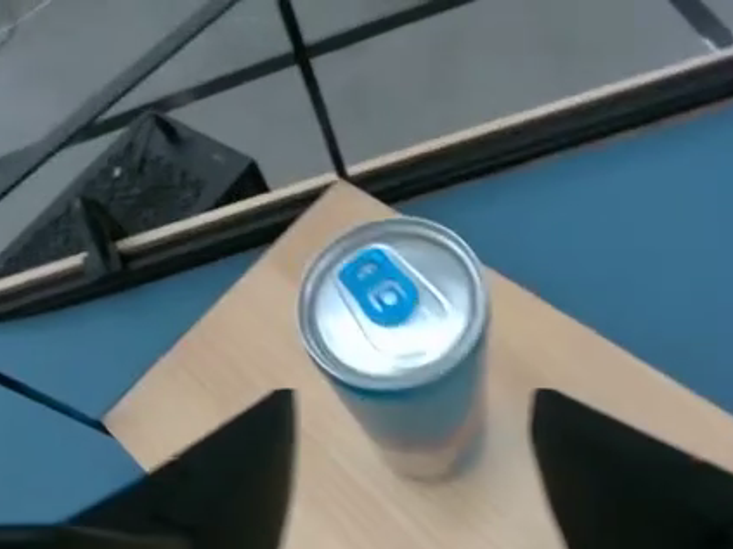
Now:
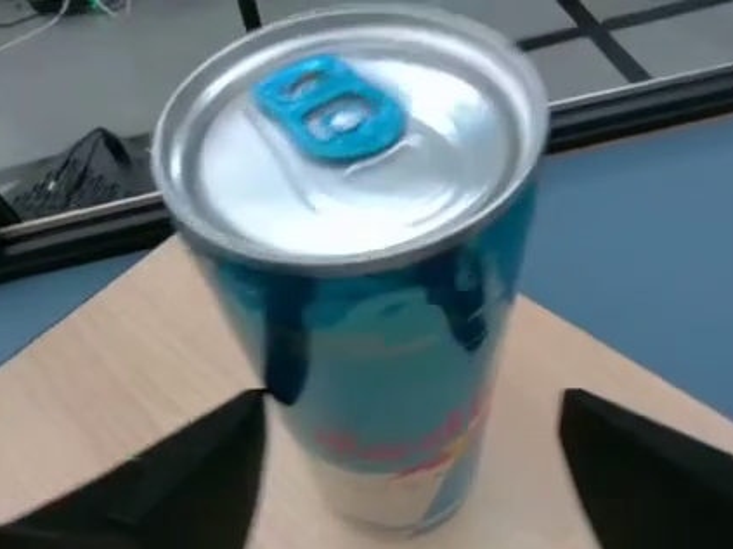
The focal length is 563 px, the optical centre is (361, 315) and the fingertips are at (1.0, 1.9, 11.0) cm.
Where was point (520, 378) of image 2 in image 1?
[523, 357]
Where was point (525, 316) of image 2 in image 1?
[527, 308]
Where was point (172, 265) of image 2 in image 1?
[264, 279]
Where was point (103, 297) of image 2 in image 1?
[218, 310]
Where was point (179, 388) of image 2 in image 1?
[285, 377]
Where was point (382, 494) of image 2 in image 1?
[427, 459]
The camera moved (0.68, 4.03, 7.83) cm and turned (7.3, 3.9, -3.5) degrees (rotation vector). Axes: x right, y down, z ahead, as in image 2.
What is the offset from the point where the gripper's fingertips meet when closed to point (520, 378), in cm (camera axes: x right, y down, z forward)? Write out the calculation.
In image 1: (523, 357)
Lens distortion: small
Corrected for the turn = (523, 357) rotated by (-7.3, -3.9, 3.5) degrees = (480, 438)
Disparity in y = 438 - 378 = 60 px
Pixels from centre = 438 - 315 = 123 px
Depth = (focal length * move down - pixels from centre * move ahead) / disparity = (563 * 4.03 - 123 * 7.83) / 60 = (2268.89 - 963.09) / 60 = 1305.8 / 60 = 21.8 cm
Right of the camera = (x - centre x) * depth / focal length = (520 - 361) * 21.8 / 563 = 6.2 cm
Down from the camera = (y - centre y) * depth / focal length = (378 - 315) * 21.8 / 563 = 2.4 cm
Offset = (right, down, depth) - fingertips = (6.2, 2.4, 21.8) - (1.0, 1.9, 11.0) = (5.2, 0.5, 10.8) cm
Between the fingers? no
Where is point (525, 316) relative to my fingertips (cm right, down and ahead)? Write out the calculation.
In image 1: (527, 308)
Lens distortion: small
Corrected for the turn = (527, 308) rotated by (-7.3, -3.9, 3.5) degrees = (485, 388)
Disparity in y = 388 - 316 = 72 px
Pixels from centre = 388 - 315 = 73 px
Depth = (focal length * move down - pixels from centre * move ahead) / disparity = (563 * 4.03 - 73 * 7.83) / 72 = (2268.89 - 571.59) / 72 = 1697.3 / 72 = 23.6 cm
Right of the camera = (x - centre x) * depth / focal length = (525 - 361) * 23.6 / 563 = 6.9 cm
Down from the camera = (y - centre y) * depth / focal length = (316 - 315) * 23.6 / 563 = 0.0 cm
Offset = (right, down, depth) - fingertips = (6.9, 0.0, 23.6) - (1.0, 1.9, 11.0) = (5.9, -1.9, 12.6) cm
Between the fingers? no
